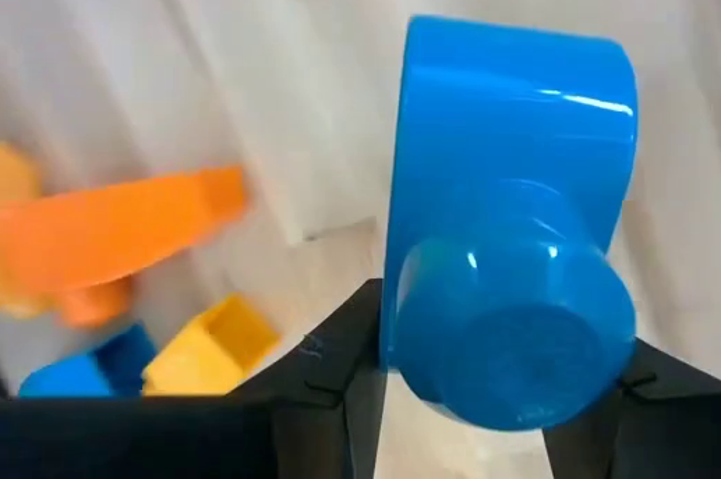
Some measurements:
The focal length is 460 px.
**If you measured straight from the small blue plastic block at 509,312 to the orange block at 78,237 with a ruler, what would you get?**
~8 in

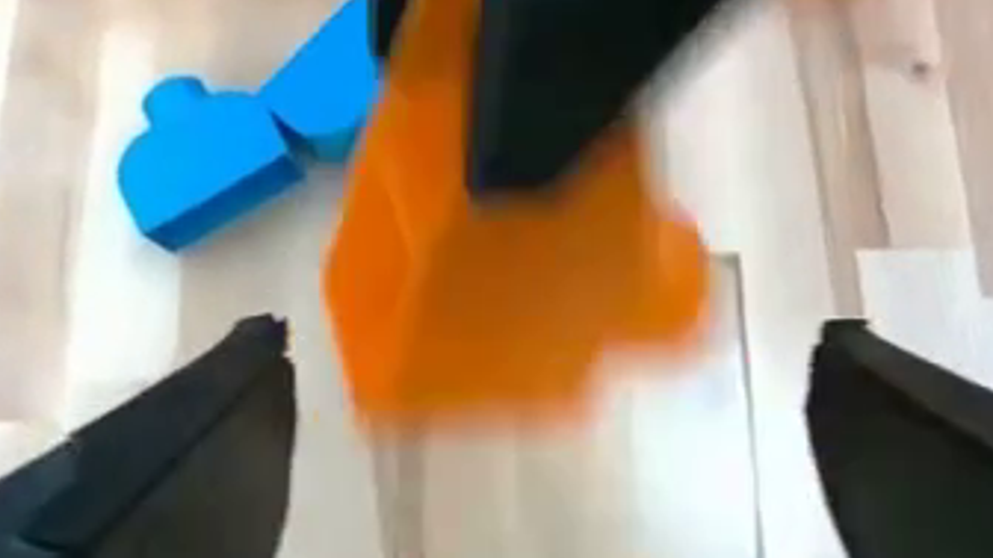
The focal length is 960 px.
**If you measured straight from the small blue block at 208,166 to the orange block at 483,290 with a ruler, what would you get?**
~11 in

